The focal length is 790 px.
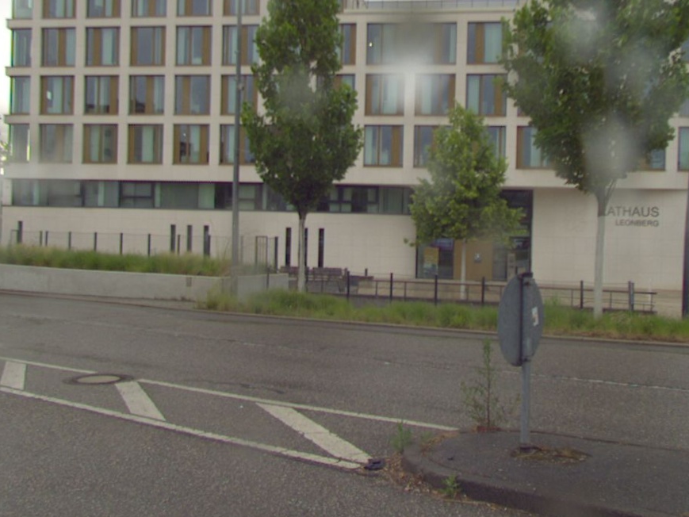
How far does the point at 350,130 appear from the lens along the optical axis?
17627 millimetres

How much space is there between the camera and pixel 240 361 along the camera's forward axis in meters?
10.4

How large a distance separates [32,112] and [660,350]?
168ft

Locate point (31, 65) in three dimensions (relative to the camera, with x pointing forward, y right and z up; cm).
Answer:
(5418, -2181, 1306)

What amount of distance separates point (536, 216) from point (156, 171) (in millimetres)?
25528

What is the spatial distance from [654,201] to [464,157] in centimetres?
2672

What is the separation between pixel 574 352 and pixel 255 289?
34.6ft

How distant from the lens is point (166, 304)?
19.7 m

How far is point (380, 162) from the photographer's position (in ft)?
170

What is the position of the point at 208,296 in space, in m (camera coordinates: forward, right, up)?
(17.88, -3.08, -0.85)

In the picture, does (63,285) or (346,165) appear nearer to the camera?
(346,165)

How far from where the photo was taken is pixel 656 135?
14220 mm

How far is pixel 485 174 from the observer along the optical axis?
94.0 ft

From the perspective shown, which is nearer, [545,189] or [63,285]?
[63,285]

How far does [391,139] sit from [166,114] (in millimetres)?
15272

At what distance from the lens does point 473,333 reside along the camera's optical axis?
44.7 ft

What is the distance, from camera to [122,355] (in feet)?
35.9

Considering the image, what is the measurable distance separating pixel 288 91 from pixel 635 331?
352 inches

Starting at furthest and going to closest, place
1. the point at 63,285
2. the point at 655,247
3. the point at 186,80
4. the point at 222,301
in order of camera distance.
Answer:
the point at 186,80 > the point at 655,247 > the point at 63,285 > the point at 222,301

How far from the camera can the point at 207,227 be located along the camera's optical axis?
174 feet

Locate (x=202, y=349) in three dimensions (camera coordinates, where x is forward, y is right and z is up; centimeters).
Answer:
(1145, -205, -128)

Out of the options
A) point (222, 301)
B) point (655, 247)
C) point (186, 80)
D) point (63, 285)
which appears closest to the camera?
point (222, 301)

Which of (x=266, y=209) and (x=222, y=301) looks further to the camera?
(x=266, y=209)
